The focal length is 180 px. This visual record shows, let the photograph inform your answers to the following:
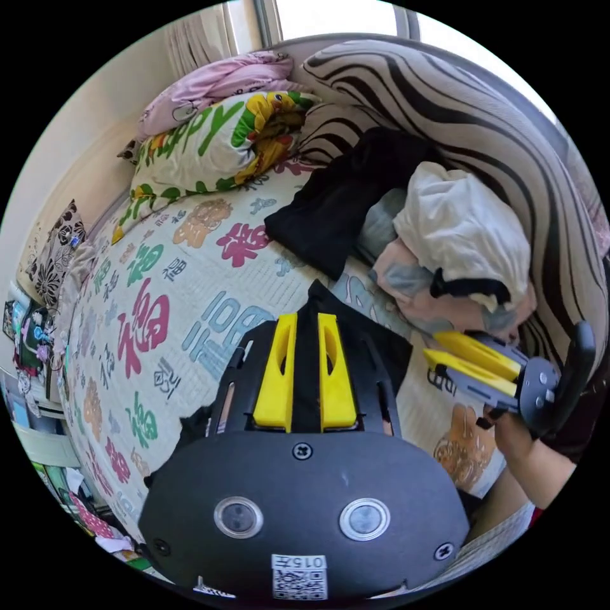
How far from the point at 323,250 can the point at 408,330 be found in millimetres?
180

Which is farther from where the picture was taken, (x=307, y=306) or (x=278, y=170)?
(x=278, y=170)

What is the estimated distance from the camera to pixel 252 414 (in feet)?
0.203

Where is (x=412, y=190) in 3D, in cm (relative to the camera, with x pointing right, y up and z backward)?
(13.7, 15.8, -17.7)

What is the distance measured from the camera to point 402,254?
0.738 ft

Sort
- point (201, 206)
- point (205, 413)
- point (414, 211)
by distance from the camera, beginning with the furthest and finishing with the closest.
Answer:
point (201, 206) → point (205, 413) → point (414, 211)

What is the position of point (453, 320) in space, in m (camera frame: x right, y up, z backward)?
(0.201, -0.012, -0.196)

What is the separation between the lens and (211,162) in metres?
0.334

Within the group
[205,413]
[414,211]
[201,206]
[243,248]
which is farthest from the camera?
[201,206]

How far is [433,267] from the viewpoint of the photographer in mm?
182

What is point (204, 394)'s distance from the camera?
0.232 m

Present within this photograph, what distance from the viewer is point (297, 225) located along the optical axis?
301 millimetres

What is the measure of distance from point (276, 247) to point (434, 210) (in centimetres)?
26.3

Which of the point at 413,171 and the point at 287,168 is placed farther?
the point at 287,168

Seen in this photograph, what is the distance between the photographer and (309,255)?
27.6cm

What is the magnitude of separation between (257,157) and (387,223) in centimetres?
41.8

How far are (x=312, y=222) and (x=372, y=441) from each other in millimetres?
316

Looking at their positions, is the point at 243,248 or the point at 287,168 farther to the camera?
the point at 287,168

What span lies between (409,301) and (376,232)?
0.380ft

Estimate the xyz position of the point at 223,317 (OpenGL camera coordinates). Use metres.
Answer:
(-0.137, -0.010, -0.277)

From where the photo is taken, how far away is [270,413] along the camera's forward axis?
6.2cm

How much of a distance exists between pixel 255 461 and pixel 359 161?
40.2cm

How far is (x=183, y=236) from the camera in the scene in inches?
14.70
